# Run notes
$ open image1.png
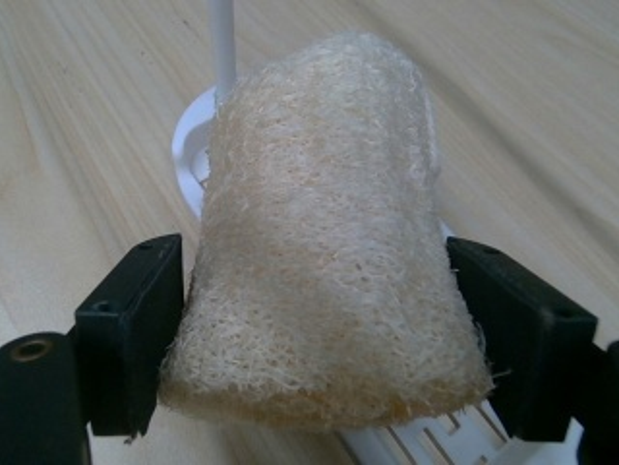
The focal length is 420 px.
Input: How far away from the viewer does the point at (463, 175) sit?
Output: 17.6 cm.
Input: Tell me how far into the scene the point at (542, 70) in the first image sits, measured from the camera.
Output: Somewhere near 20.7 cm.
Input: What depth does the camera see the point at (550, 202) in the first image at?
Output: Close to 17.6 cm.
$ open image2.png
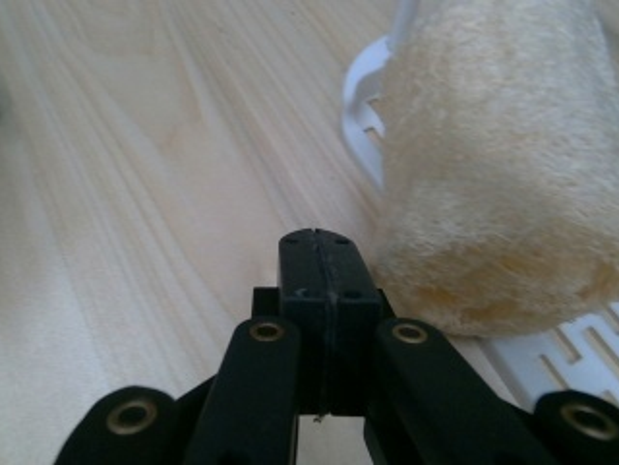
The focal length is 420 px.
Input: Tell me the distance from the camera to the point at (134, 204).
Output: Estimated at 15.2 cm.
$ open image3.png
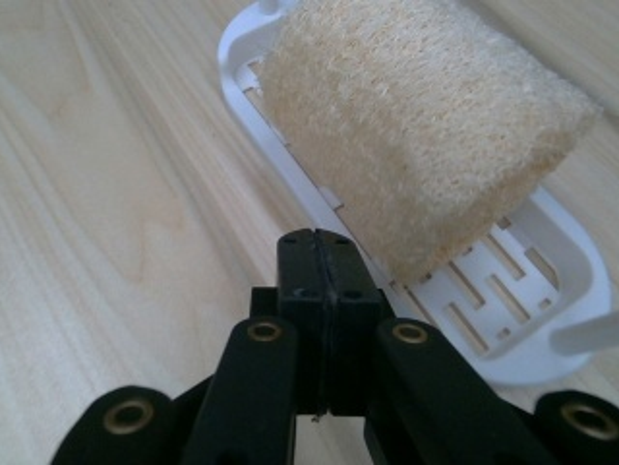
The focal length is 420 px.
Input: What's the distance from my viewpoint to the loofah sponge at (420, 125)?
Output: About 10.4 cm from the camera.
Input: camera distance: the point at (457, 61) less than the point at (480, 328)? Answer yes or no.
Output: Yes.
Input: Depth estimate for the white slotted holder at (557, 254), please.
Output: It's 14.6 cm away.
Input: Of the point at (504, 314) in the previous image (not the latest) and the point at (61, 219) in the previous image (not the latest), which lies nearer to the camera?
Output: That's the point at (504, 314) in the previous image (not the latest).
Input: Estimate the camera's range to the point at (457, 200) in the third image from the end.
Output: 17.1 cm from the camera.
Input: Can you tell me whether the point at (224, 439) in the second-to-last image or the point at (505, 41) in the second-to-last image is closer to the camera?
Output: That's the point at (224, 439) in the second-to-last image.
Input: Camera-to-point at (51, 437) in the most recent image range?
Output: Roughly 11.8 cm.
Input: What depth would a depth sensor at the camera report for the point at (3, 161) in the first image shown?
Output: 15.2 cm, roughly.
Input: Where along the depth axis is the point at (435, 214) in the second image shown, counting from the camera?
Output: Looks like 10.5 cm.
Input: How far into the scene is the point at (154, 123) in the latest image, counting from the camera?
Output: I'd say 16.4 cm.
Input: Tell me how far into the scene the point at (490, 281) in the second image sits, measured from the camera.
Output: That's 10.6 cm.
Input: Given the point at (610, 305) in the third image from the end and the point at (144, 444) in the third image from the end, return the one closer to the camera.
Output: I'd say the point at (144, 444) in the third image from the end.
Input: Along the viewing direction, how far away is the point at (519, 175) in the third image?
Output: Approximately 10.1 cm.
